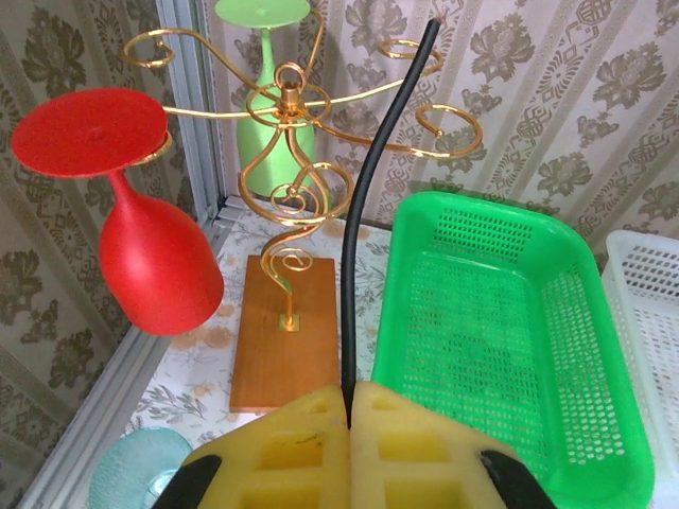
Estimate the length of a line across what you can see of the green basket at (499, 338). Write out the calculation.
True size: about 26.7 cm
Edges: (378, 332), (625, 367)
Size in the image = sqrt((625 - 378)^2 + (367 - 332)^2) = 249 px
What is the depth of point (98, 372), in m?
0.502
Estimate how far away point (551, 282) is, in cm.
57.7
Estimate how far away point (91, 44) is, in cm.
36.9
